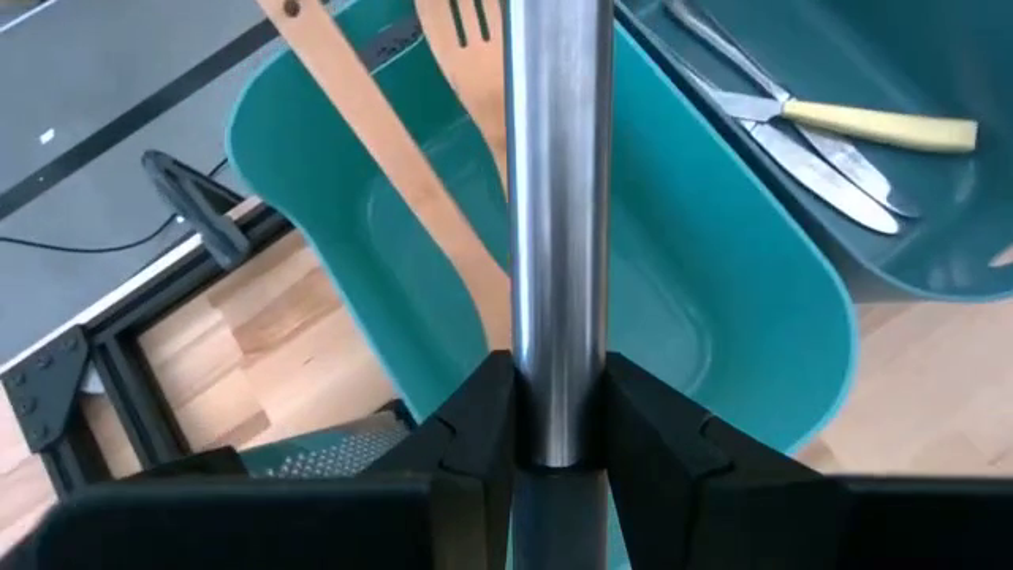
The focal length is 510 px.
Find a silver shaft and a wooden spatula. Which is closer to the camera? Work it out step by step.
Silver shaft: at (557, 30), depth ≈ 8.2 cm
Wooden spatula: at (307, 29), depth ≈ 23.1 cm
Depths: 8.2 < 23.1
Closer: silver shaft
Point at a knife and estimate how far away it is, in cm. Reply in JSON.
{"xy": [909, 132], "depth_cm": 31.5}
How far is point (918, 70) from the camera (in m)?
0.316
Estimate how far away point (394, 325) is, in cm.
29.6
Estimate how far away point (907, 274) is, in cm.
28.9
